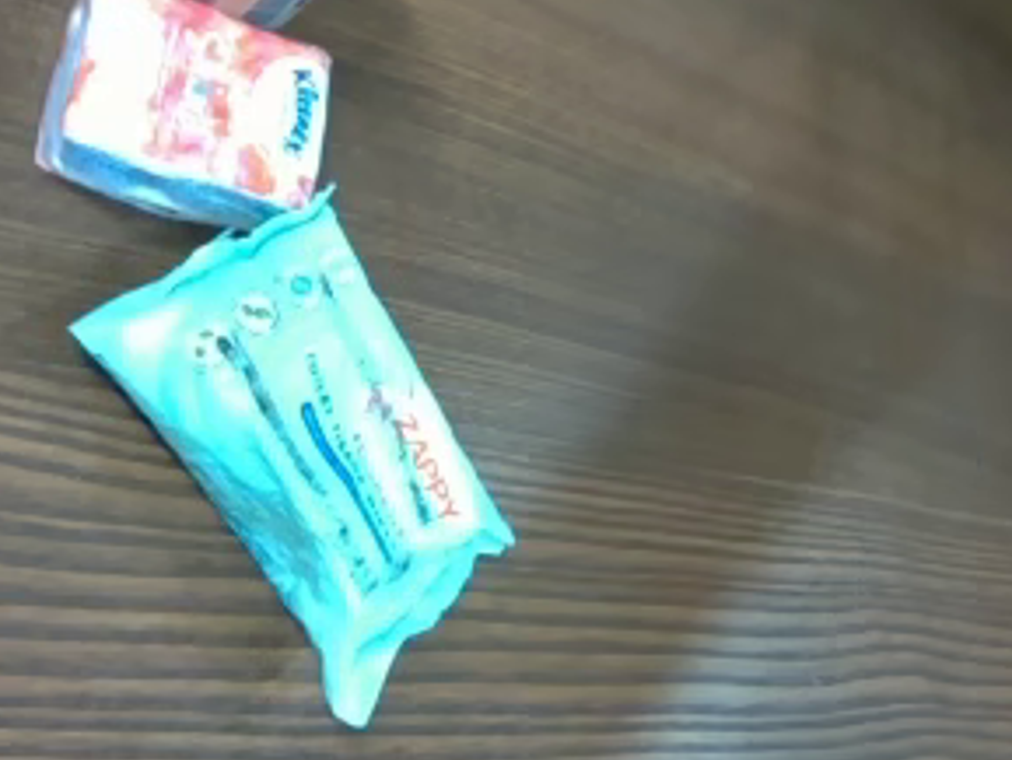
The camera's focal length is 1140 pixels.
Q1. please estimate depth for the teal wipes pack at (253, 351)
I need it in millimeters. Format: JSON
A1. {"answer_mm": 292}

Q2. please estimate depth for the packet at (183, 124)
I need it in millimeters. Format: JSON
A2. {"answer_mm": 303}

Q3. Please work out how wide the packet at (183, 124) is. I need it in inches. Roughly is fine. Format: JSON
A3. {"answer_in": 3}

